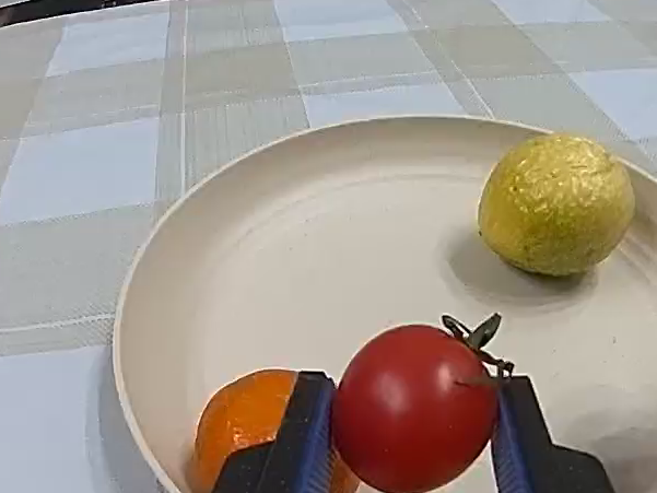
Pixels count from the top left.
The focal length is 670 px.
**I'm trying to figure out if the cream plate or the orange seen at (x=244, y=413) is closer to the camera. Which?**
the orange

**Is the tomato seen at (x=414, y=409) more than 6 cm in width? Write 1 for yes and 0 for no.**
0

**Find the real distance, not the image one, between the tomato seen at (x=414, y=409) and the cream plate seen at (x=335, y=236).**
19.6 cm

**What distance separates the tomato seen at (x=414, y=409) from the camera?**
11.1 cm

